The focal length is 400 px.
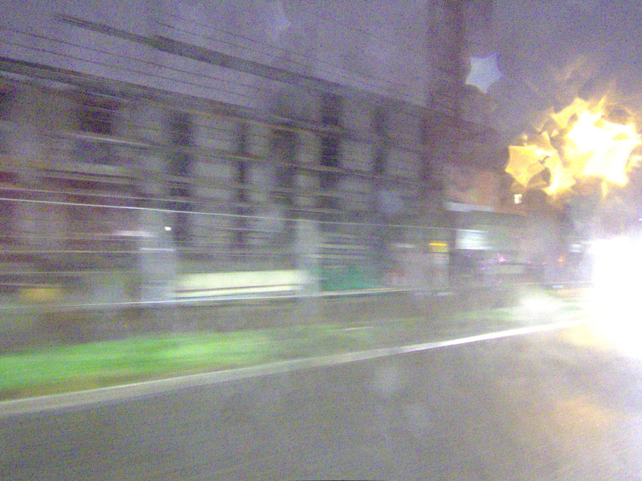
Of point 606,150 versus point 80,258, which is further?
point 606,150

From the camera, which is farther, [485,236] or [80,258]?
[80,258]

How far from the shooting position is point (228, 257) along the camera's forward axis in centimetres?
1824

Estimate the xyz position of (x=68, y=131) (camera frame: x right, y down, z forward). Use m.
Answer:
(-9.24, -3.83, 15.00)

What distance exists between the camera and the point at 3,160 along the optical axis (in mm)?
14522

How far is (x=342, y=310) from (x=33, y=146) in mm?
13538

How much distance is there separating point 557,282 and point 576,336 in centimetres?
968

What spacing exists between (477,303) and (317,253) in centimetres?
806

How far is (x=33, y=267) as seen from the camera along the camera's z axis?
1495 cm

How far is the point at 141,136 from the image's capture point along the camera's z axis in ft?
51.3

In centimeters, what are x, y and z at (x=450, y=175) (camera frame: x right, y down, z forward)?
(570, -276, 1712)

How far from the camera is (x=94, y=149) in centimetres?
2083

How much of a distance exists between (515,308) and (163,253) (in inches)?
543

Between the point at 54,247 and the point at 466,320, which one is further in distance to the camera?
the point at 54,247

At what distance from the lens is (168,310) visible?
7.95 meters

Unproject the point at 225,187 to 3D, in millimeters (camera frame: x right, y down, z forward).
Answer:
(-4307, -2314, 18181)

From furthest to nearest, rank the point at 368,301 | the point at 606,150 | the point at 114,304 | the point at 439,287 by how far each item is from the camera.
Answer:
the point at 606,150 > the point at 439,287 > the point at 368,301 > the point at 114,304

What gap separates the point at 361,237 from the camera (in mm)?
17488

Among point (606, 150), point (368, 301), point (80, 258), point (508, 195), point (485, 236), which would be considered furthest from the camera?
point (508, 195)

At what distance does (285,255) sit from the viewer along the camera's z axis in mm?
17940

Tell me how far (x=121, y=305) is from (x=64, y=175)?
11432 mm

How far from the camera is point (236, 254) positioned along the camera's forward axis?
1856 centimetres

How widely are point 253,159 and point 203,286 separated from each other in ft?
33.7
